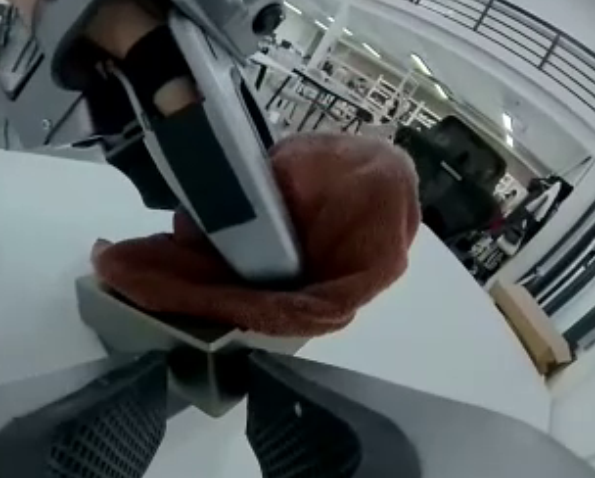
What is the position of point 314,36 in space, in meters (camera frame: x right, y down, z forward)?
(0.517, -3.838, 5.058)

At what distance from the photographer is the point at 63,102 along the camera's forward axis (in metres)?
0.095

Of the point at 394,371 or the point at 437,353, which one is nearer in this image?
the point at 394,371

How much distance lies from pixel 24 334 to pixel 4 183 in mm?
160

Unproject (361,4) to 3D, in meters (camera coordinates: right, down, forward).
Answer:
(1.418, -4.160, 4.614)

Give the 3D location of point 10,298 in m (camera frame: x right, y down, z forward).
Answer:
(-0.194, 0.049, 0.141)

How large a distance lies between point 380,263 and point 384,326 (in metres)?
0.299

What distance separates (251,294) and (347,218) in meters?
0.050

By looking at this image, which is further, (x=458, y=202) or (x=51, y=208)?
(x=458, y=202)

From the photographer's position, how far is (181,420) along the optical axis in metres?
0.172

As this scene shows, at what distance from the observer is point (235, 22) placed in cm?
11.2

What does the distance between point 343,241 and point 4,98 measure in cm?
18.1

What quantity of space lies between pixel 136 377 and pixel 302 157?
10.5 cm

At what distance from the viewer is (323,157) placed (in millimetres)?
130

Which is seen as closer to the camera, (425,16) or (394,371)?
(394,371)

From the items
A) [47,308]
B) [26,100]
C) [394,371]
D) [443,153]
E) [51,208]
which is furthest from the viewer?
[443,153]

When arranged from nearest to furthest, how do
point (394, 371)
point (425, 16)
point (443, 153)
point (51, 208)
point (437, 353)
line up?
1. point (51, 208)
2. point (394, 371)
3. point (437, 353)
4. point (443, 153)
5. point (425, 16)

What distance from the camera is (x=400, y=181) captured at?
5.14 inches

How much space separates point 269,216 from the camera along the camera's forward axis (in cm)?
11.3

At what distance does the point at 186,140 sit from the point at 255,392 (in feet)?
0.290

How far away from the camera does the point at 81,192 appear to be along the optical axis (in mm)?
237

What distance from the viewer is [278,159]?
0.126 metres

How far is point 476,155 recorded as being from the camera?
1.071m
